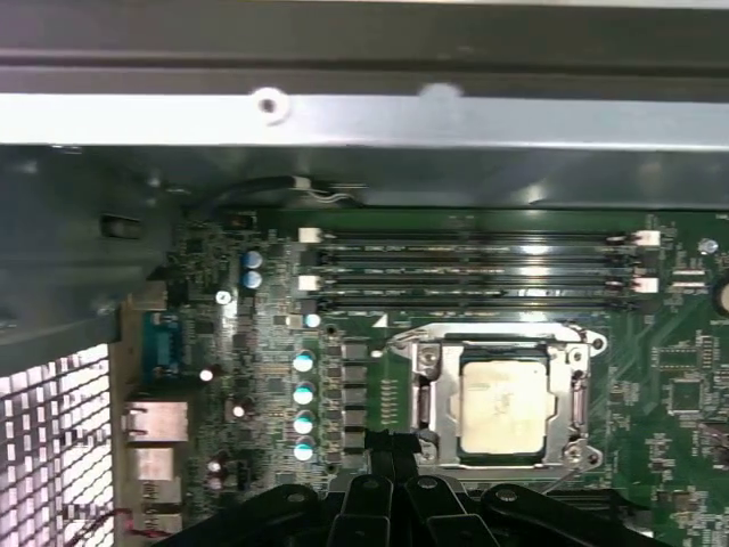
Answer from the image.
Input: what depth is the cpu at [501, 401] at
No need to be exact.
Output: Close to 21 cm.
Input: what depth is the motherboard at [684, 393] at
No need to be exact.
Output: Close to 22 cm.
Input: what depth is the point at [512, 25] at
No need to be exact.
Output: Close to 6 cm.
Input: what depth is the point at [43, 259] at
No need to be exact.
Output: Close to 10 cm.
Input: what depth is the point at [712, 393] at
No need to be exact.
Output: Close to 22 cm.
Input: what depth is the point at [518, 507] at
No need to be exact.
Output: Close to 10 cm.
